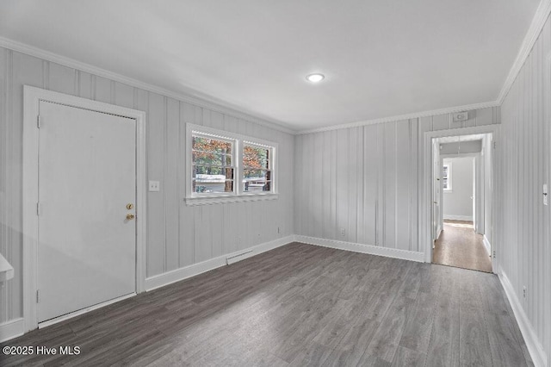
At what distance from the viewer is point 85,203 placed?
2654 millimetres

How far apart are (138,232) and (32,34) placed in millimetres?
2044

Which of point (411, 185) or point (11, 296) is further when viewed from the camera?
point (411, 185)

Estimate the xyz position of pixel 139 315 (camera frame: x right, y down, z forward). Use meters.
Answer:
(-1.35, 1.31, 2.59)

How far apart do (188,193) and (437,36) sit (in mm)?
3236

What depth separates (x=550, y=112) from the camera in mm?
1681

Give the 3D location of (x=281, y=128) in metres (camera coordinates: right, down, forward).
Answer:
(0.13, -1.14, 5.41)

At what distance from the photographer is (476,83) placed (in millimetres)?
3098

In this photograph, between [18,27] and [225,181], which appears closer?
[18,27]

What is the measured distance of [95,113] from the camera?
8.93 ft

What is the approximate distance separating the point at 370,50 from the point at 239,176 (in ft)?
9.18

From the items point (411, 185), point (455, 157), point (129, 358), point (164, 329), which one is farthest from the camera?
point (455, 157)

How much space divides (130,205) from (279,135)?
324 cm

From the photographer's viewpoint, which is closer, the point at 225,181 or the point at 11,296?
the point at 11,296

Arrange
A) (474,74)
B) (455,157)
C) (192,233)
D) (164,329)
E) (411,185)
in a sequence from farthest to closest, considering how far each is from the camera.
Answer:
1. (455,157)
2. (411,185)
3. (192,233)
4. (474,74)
5. (164,329)

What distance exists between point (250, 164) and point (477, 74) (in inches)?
135

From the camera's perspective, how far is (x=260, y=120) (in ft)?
15.8

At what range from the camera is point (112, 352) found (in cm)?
204

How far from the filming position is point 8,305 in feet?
7.21

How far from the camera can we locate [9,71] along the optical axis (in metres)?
2.21

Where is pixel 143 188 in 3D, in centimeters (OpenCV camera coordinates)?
(-157, 6, 310)

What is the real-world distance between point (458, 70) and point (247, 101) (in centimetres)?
255

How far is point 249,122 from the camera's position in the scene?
4656mm
